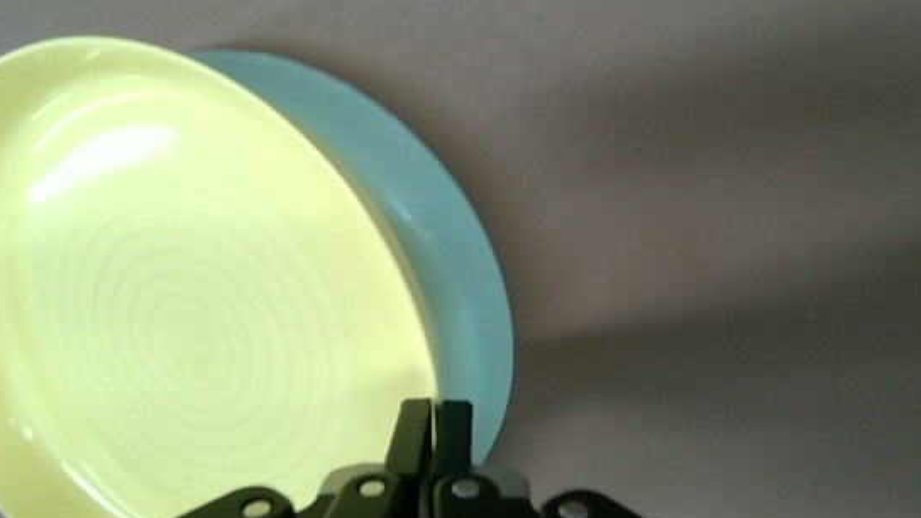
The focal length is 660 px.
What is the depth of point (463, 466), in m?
0.130
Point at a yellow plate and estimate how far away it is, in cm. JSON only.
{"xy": [176, 305], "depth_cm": 17.7}
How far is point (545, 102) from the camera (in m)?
0.180
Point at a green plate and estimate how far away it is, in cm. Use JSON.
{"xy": [447, 254], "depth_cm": 18.4}
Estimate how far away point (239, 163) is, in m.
0.160
